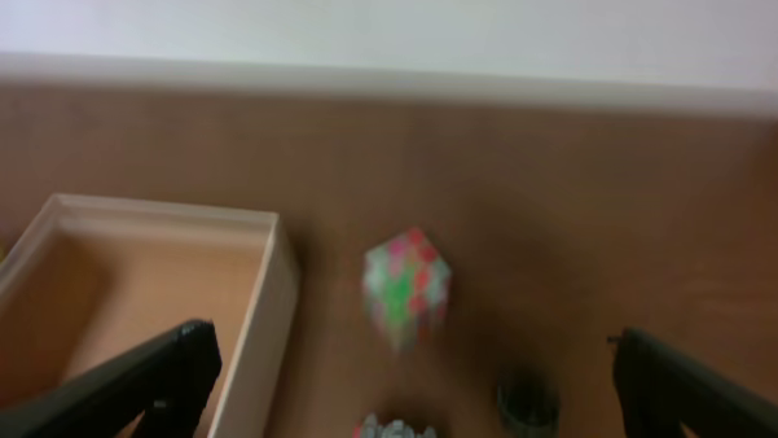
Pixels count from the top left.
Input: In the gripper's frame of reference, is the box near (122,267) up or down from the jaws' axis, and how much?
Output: Move 15.3 cm down.
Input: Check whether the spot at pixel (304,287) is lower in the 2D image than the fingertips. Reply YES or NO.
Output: NO.
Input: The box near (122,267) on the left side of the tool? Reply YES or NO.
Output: YES.
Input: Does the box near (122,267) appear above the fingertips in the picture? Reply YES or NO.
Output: YES.
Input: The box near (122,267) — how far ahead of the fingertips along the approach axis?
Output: That'd be 26.7 cm.
